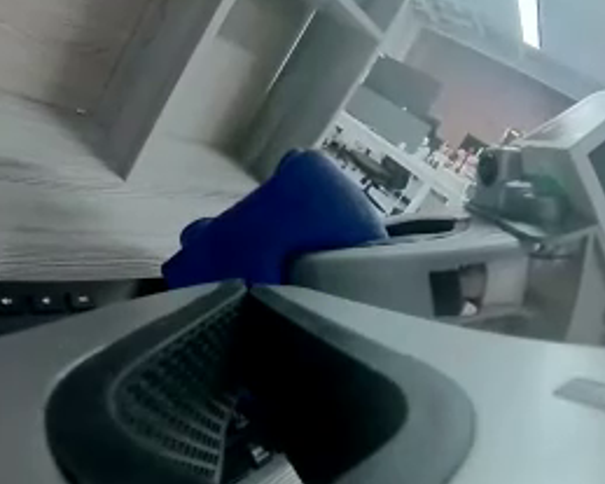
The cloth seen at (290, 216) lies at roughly 177 millimeters from the camera.
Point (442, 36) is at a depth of 5024 millimeters.
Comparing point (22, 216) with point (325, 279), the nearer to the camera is point (325, 279).
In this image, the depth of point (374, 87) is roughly 2772 millimeters.
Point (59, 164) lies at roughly 265 millimeters from the camera.
